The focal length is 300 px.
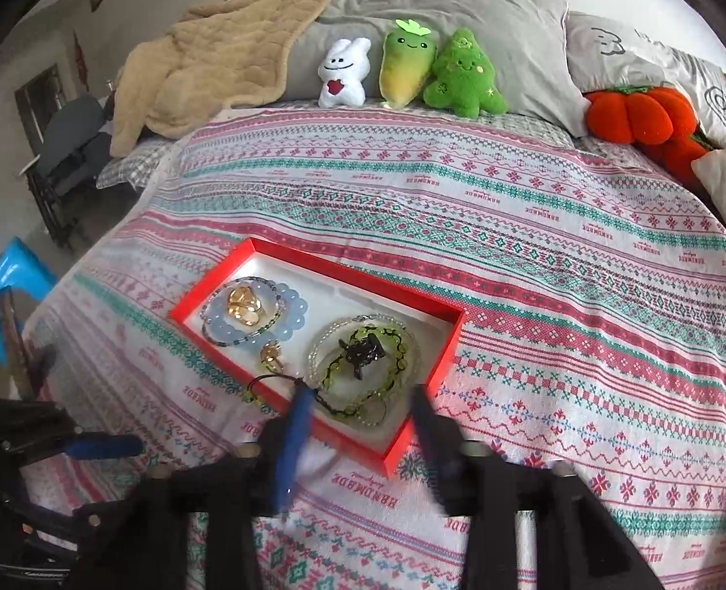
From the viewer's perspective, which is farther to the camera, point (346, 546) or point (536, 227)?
point (536, 227)

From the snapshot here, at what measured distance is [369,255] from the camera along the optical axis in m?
0.268

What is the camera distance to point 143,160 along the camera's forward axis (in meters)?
0.719

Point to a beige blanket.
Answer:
(203, 69)

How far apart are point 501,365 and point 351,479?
125 mm

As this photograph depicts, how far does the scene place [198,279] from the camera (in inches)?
10.55

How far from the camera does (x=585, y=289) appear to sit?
0.220 metres

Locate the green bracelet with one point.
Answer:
[401, 350]

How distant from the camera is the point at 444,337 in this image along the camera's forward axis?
0.167m

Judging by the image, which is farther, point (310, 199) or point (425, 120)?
point (425, 120)

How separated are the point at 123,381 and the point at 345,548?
23.7cm

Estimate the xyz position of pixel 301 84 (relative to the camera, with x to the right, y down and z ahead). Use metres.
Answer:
(-0.155, -0.546, 0.630)

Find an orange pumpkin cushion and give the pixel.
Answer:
(638, 114)

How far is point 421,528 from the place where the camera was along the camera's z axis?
12.9 centimetres

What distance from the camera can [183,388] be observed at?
20.4 centimetres

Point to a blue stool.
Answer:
(12,275)

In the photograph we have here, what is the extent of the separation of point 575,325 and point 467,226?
0.143 m

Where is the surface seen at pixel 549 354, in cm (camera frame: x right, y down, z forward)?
(13.6, 4.1, 18.7)

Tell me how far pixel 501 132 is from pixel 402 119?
15.1 cm

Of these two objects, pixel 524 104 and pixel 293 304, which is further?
pixel 524 104

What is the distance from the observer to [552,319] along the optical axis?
201 millimetres
